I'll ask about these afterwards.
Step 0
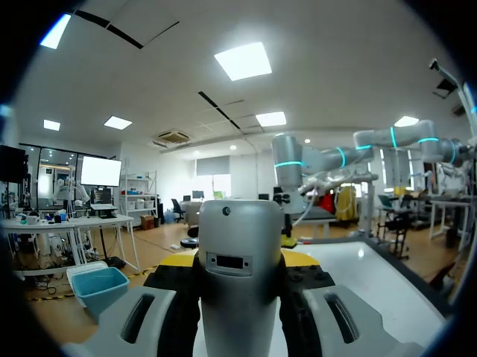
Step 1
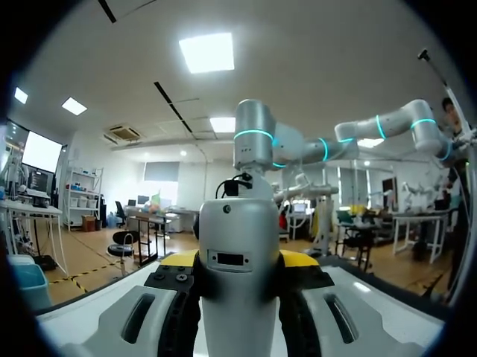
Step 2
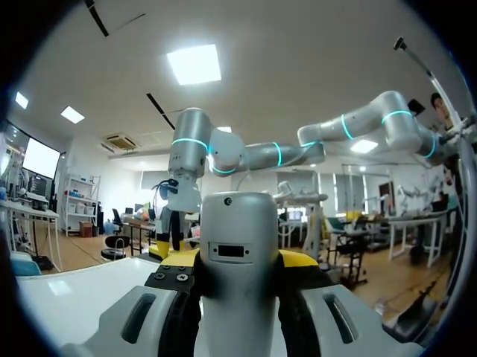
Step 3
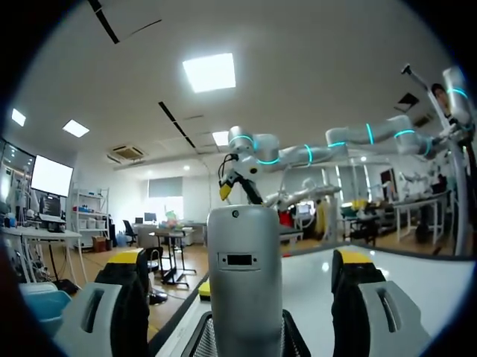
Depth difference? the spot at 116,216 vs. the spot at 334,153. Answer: 10.4 feet
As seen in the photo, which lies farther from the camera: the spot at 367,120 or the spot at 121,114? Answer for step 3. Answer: the spot at 367,120
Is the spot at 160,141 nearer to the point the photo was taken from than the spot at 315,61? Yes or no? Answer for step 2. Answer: no
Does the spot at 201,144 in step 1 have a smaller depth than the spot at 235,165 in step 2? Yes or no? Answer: no
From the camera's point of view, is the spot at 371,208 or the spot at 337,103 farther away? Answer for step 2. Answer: the spot at 371,208
